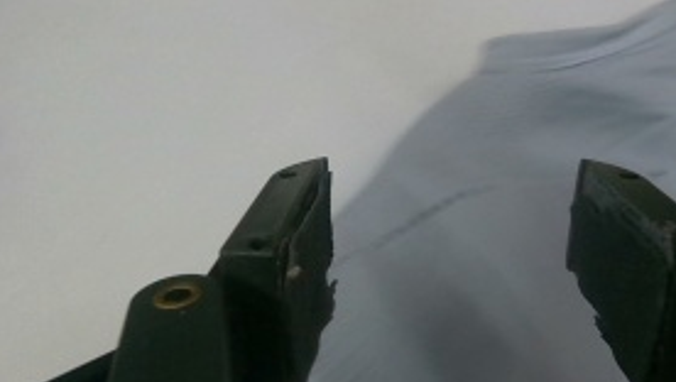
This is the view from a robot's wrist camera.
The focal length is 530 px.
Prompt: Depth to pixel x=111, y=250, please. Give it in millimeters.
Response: 231 millimeters

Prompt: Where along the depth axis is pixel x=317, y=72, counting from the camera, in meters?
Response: 0.254 meters

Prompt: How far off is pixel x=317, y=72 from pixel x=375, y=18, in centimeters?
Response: 4.2 centimeters

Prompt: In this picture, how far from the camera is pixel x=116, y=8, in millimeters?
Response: 307 millimeters

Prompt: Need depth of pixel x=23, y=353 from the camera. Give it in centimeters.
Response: 21.8 centimeters

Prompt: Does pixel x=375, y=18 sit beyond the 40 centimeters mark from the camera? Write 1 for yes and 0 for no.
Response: 0

